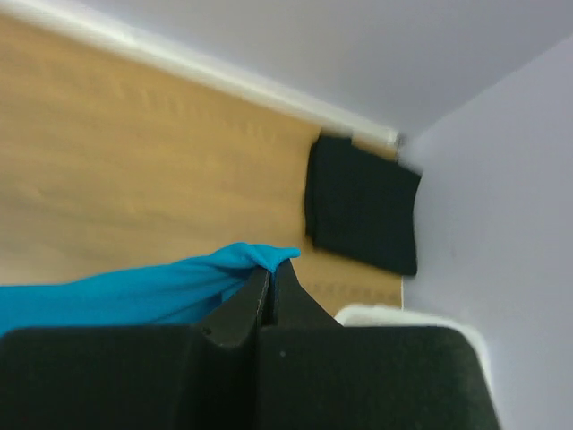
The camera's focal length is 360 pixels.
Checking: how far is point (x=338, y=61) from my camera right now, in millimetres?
562 mm

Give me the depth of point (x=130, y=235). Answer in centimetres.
45.3 cm

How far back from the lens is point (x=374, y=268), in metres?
0.606 m

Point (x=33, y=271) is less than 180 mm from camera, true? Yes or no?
no

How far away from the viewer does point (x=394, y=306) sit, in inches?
23.6 in

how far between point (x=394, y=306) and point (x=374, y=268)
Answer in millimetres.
73 mm

